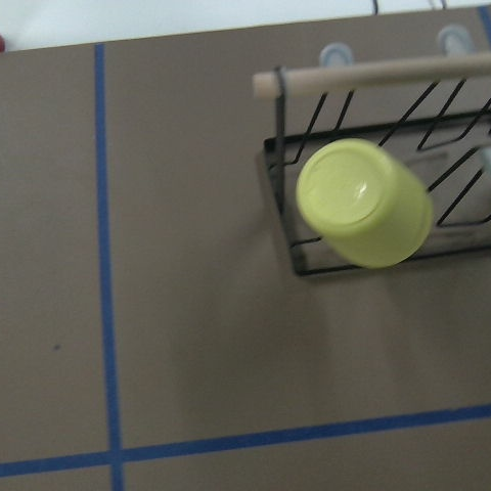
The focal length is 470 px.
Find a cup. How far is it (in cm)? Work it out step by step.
Position in the image: (361, 198)
Edges: (327, 242), (401, 163)
Apparent size = sqrt((401 - 327)^2 + (242 - 163)^2) = 108 px
Real size: about 6.1 cm
Depth = focal length * real size / apparent size = 470 * 6.1 / 108 = 26.5 cm
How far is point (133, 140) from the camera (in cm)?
45.5
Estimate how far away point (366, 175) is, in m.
0.26
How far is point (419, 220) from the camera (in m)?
0.28
